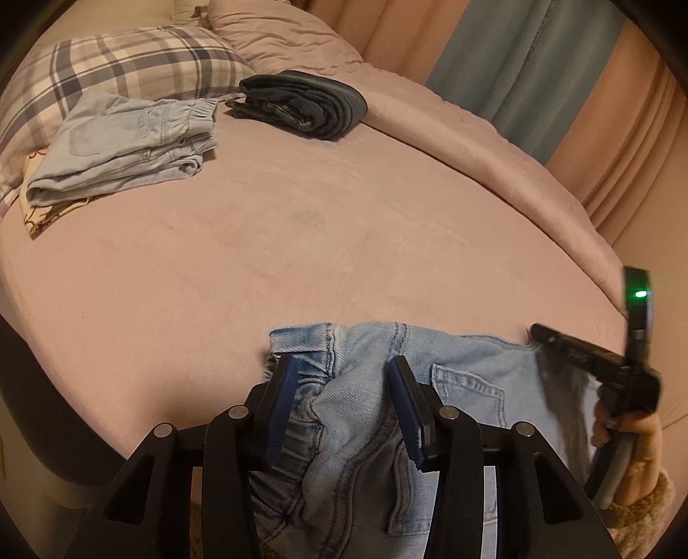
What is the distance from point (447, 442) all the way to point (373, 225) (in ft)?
0.791

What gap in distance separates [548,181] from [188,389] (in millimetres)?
1247

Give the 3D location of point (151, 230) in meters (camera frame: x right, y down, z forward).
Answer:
(-0.164, -0.052, 0.176)

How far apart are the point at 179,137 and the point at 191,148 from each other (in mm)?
22

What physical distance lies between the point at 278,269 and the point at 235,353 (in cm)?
7.6

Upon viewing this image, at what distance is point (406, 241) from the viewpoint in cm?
27.9

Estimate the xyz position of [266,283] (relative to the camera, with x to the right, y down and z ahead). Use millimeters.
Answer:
(-57, -5, 186)

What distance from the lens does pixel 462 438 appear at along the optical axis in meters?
0.061

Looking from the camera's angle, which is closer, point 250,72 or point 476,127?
point 250,72

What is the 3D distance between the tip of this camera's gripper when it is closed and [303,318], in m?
0.058

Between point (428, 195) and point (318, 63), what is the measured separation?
636 millimetres

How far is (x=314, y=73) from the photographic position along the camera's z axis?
53.3cm

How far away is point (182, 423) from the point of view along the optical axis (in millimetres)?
111

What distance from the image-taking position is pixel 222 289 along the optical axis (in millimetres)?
171

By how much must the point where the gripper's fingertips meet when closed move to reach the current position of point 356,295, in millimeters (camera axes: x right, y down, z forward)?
(10, -31, 77)

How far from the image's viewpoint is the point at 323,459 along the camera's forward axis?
109 mm

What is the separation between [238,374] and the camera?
140mm

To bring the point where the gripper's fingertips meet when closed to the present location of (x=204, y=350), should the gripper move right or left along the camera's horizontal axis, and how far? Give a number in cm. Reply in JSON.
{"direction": "left", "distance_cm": 8.4}

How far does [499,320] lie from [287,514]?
0.873 ft

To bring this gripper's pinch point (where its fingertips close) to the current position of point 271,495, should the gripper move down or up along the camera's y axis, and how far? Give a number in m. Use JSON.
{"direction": "down", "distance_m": 0.064}

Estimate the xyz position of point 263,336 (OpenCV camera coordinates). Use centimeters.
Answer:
(-5.2, 2.9, 16.0)

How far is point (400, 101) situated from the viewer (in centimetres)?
51.3

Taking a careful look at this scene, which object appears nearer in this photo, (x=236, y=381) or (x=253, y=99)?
(x=236, y=381)

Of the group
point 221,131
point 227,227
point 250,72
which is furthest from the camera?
point 250,72

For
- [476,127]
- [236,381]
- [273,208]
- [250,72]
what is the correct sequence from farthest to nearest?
[476,127]
[250,72]
[273,208]
[236,381]

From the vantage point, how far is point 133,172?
184 mm
